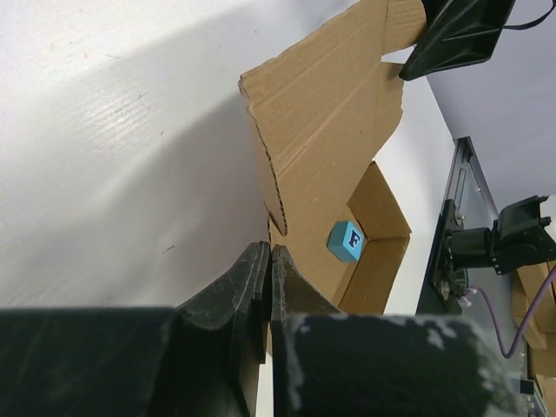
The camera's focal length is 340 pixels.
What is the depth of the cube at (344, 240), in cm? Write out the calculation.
Real span ≈ 4.0 cm
Opposite edges: (340, 261), (350, 220)
Apparent span = sqrt((350 - 340)^2 + (261 - 220)^2) = 42 px
Distance = focal length * real span / apparent span = 340 * 4.0 / 42 = 32.4 cm
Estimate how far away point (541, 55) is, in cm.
57.4
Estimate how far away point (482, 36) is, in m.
0.27
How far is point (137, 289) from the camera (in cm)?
19.2
